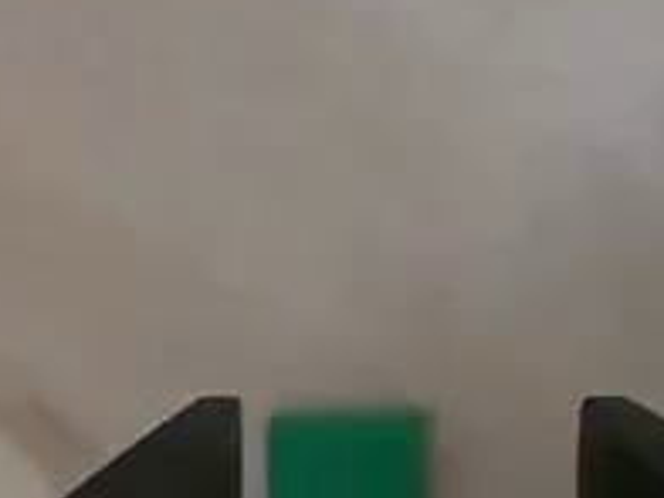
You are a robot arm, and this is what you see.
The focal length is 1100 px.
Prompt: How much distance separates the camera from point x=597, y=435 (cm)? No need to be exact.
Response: 10 cm.

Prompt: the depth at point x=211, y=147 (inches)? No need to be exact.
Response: 8 in.

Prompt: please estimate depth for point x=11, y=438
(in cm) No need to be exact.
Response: 21 cm.

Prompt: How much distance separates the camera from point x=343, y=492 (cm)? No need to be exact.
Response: 18 cm.

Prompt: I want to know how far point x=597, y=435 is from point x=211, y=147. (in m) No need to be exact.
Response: 0.11 m.

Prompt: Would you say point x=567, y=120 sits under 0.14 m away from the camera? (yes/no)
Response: No.

